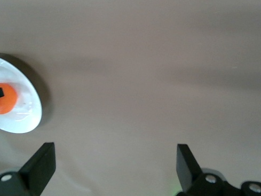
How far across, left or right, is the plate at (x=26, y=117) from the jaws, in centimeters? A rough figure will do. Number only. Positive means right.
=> -26
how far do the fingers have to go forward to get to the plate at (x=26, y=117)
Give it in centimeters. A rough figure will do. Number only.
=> 36
